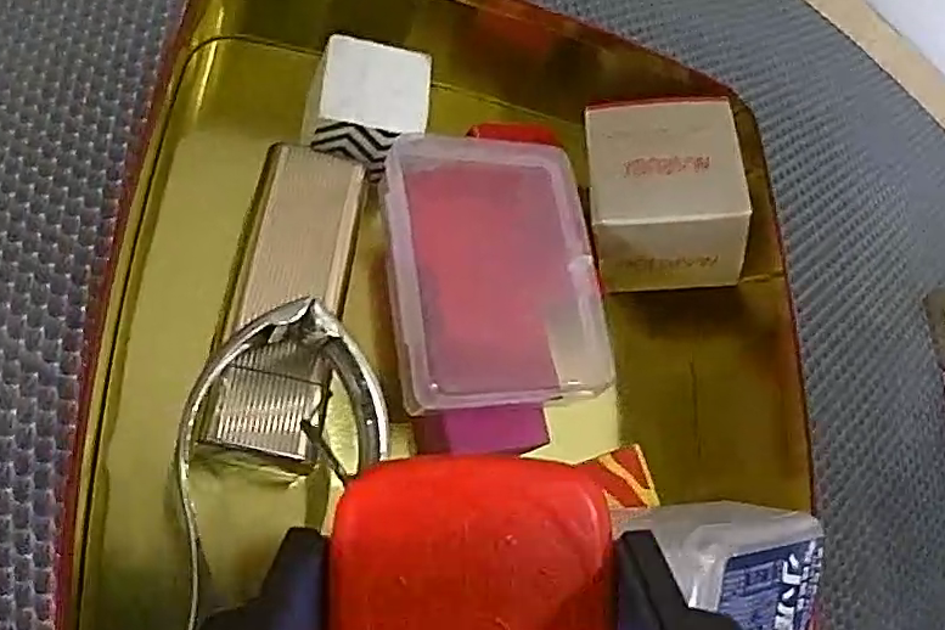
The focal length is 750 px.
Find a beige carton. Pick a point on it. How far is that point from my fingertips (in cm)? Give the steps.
Where the fingertips would meet: at (469, 534), depth: about 13.1 cm
Beige carton: at (665, 162), depth: about 20.9 cm
Ahead = object depth - fingertip depth = 20.9 - 13.1 = 7.8 cm
Right of the fingertips: about 5.7 cm
Down from the fingertips: about -8.7 cm
Straight-line distance = sqrt(ahead^2 + right^2 + down^2) = sqrt(7.8^2 + 5.7^2 + (-8.7)^2) = 13.0 cm
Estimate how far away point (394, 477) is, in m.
0.111
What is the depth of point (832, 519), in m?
0.251
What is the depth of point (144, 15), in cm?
21.5
